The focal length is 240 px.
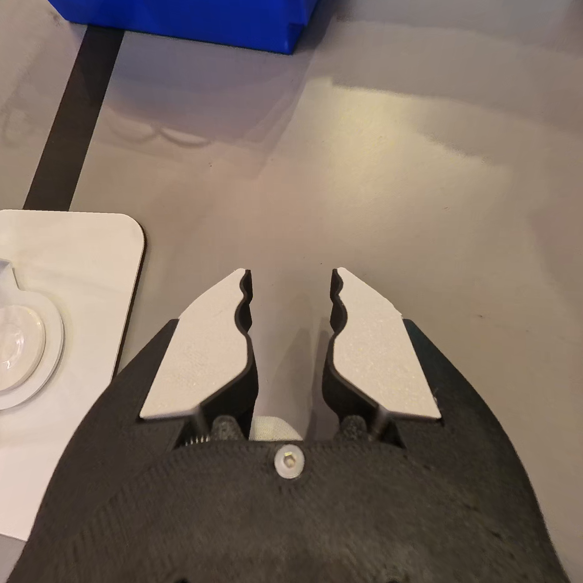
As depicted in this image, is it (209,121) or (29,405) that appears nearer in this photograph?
(29,405)

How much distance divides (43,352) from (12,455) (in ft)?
0.23

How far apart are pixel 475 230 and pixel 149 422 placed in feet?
0.68

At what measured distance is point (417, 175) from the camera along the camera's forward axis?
7.15 inches

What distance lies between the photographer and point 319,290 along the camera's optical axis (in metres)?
0.17

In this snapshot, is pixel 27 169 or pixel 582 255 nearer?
pixel 582 255

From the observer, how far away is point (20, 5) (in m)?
0.28

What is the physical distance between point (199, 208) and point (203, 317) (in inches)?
5.43

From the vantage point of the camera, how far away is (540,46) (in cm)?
19.1

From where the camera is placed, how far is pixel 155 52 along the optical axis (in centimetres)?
24.1

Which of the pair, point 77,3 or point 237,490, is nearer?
point 237,490

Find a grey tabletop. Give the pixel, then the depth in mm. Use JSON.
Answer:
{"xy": [378, 189], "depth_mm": 183}

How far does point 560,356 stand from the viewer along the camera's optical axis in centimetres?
14.6

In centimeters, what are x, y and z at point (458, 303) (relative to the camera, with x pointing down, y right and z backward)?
(0.8, 10.9, -15.9)

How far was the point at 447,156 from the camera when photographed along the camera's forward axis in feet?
0.60

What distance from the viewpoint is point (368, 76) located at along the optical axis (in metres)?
0.20

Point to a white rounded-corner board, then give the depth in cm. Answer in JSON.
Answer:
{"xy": [94, 268], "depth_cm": 19.2}

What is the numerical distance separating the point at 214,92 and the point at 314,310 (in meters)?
0.22

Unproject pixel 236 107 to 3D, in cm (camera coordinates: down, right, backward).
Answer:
(-16.2, -4.8, -21.5)
